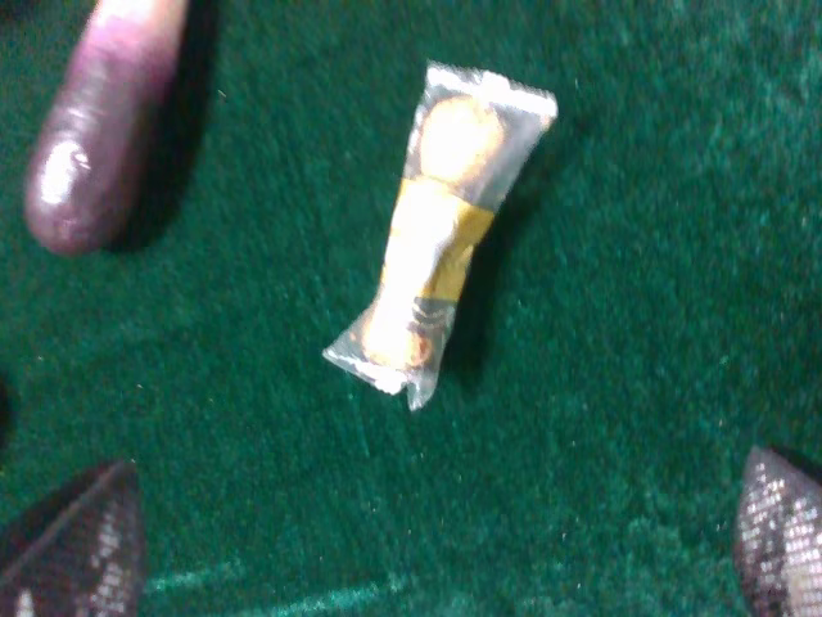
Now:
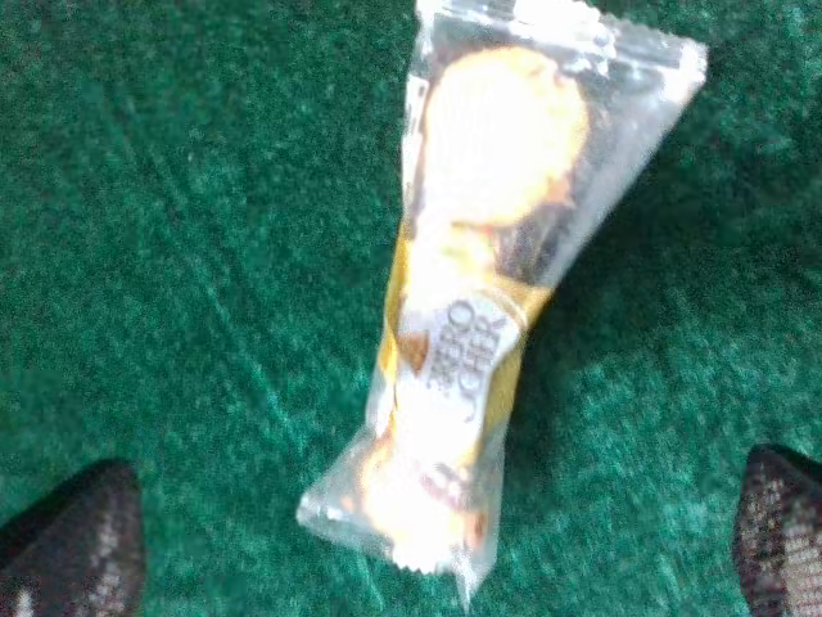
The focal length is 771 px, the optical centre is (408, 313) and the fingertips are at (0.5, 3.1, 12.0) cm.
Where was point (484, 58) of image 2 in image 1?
[454, 100]
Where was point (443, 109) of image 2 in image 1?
[432, 122]
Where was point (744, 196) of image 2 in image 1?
[597, 197]
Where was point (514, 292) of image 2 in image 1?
[454, 205]
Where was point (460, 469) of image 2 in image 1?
[415, 302]
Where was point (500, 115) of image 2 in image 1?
[457, 124]
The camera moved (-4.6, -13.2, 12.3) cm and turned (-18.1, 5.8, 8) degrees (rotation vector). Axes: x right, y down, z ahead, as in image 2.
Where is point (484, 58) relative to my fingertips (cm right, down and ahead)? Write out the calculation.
Same point in image 1: (454, 100)
Lens distortion: small
With the camera's turn undone = (454, 100) rotated by (18.1, -5.8, -8) degrees = (323, -197)
Parallax in y = -197 - 58 = -255 px
Pixels from centre = -197 - 313 = -510 px
Depth = (focal length * move down - pixels from centre * move ahead) / parallax = (771 * (-13.2) - (-510) * 12.3) / (-255) = (-10177.2 - (-6273)) / (-255) = -3904.2 / (-255) = 15.3 cm
Right of the camera = (x - centre x) * depth / focal length = (484 - 408) * 15.3 / 771 = 1.5 cm
Down from the camera = (y - centre y) * depth / focal length = (58 - 313) * 15.3 / 771 = -5.1 cm
Offset = (right, down, depth) - fingertips = (1.5, -5.1, 15.3) - (0.5, 3.1, 12.0) = (1.0, -8.2, 3.3) cm
Would closing now pinch that exact spot? no
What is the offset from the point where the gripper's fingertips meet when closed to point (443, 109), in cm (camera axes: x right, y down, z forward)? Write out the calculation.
Same point in image 1: (432, 122)
Lens distortion: small
With the camera's turn undone = (432, 122) rotated by (18.1, -5.8, -8) degrees = (301, -166)
Parallax in y = -166 - 109 = -275 px
Pixels from centre = -166 - 313 = -479 px
Depth = (focal length * move down - pixels from centre * move ahead) / parallax = (771 * (-13.2) - (-479) * 12.3) / (-275) = (-10177.2 - (-5891.7)) / (-275) = -4285.5 / (-275) = 15.6 cm
Right of the camera = (x - centre x) * depth / focal length = (443 - 408) * 15.6 / 771 = 0.7 cm
Down from the camera = (y - centre y) * depth / focal length = (109 - 313) * 15.6 / 771 = -4.1 cm
Offset = (right, down, depth) - fingertips = (0.7, -4.1, 15.6) - (0.5, 3.1, 12.0) = (0.2, -7.2, 3.6) cm
Would closing now pinch that exact spot? no
